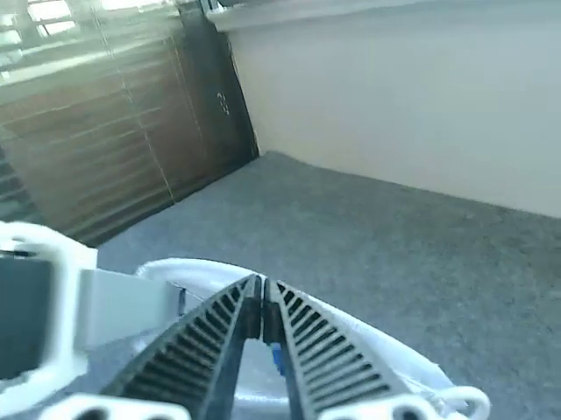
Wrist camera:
Could you work out the distance between the spot at [308, 39] and the spot at [11, 21] (cm)?
Straight line: 40.5 cm.
How far would I have to move to get from the spot at [273, 325] to the spot at [135, 147] in a straight line (cm)?
62.0 cm
What is the Euclidean distance between the spot at [109, 244] and the spot at [173, 200] (cm)?
Close to 16.1 cm.
Can you tell how far the spot at [308, 39] is from the camera (cm)?
It's 57.9 cm away.
Tell me how far into the scene the spot at [273, 325] sits, measured from the camera. Give it in cm.
11.7 cm.
Guess how far the spot at [109, 244] is from the lens. Give it in cm.
59.1 cm from the camera.
